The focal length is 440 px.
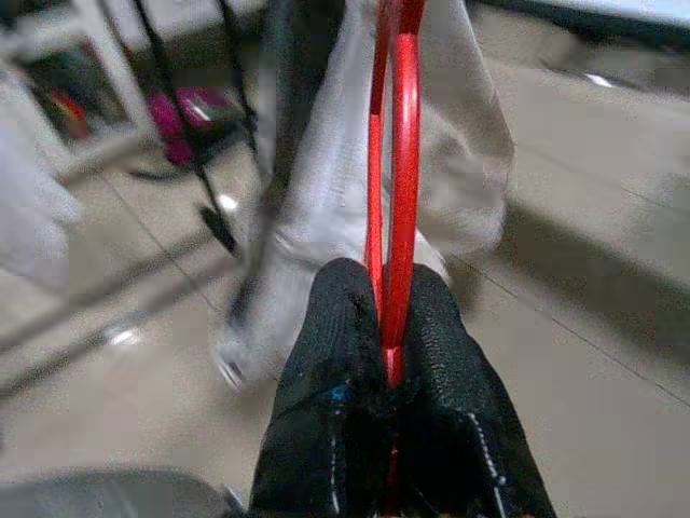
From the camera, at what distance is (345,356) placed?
0.062 metres

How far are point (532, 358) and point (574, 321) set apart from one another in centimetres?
14.0

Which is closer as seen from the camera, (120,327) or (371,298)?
(371,298)

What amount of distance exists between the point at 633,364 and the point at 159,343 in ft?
3.357

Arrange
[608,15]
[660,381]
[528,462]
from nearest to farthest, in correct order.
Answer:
1. [528,462]
2. [608,15]
3. [660,381]

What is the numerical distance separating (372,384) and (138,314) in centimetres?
112.4

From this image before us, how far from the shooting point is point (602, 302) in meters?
0.976

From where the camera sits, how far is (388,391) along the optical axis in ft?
0.210

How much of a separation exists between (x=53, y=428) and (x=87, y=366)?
0.452 ft

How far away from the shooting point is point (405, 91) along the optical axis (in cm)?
7.0

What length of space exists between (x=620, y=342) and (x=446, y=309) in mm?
1036

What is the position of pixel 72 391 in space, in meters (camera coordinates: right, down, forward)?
(-0.586, 0.295, 0.947)

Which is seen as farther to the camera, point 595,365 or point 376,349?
point 595,365

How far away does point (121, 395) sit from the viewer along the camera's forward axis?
92.6cm

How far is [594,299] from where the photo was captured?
98.1 centimetres

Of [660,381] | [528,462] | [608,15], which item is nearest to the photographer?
[528,462]

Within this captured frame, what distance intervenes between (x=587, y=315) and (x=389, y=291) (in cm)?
104.1

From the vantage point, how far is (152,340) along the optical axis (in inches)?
39.50

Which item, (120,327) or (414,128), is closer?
(414,128)

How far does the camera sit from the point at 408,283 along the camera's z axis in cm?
7.3

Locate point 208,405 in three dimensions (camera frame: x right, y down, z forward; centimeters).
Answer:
(-27.2, 30.3, 88.2)

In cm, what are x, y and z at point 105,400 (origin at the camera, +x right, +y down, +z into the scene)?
(-50.2, 30.8, 92.2)

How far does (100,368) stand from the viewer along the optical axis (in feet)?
3.203
